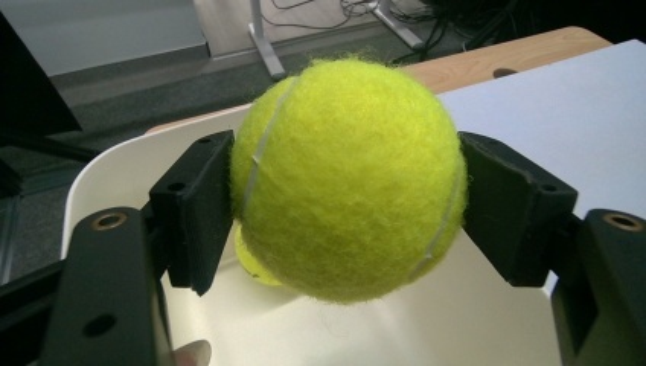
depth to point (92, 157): 119 cm
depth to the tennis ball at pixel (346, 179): 7 cm
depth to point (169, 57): 161 cm
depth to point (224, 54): 172 cm
